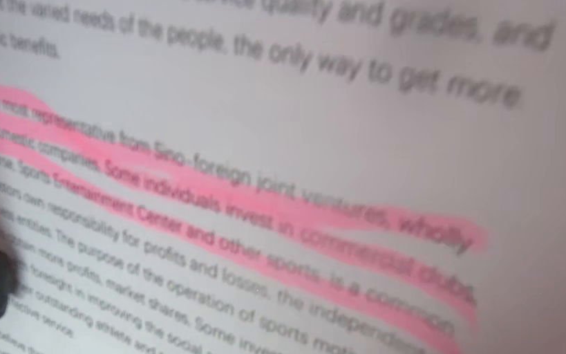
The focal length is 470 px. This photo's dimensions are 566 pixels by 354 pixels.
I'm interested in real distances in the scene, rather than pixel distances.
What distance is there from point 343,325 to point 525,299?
0.030m

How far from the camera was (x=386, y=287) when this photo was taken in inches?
2.92

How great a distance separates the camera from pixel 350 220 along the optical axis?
74mm

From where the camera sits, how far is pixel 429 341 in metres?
0.072

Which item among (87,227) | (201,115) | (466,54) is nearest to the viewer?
(466,54)

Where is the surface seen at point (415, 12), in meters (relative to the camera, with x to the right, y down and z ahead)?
(0.017, -0.019, 0.063)

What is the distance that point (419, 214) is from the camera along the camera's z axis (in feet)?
0.225

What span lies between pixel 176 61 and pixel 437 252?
5.1cm

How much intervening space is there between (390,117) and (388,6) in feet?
0.044

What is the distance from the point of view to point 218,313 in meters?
0.092

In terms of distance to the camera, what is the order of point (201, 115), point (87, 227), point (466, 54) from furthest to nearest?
point (87, 227) → point (201, 115) → point (466, 54)

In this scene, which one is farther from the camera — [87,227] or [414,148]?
[87,227]

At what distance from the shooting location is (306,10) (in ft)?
0.227

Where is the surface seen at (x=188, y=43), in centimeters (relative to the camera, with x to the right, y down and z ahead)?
(-1.5, -1.9, 8.0)

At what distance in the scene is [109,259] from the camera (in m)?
0.103

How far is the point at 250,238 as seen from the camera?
0.084m

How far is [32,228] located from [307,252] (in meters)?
0.071

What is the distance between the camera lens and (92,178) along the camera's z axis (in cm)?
9.7

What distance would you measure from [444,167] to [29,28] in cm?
8.0

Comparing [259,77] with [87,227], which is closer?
[259,77]

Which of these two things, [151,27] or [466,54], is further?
[151,27]

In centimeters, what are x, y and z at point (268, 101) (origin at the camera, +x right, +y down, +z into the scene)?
(-0.2, -1.0, 7.5)
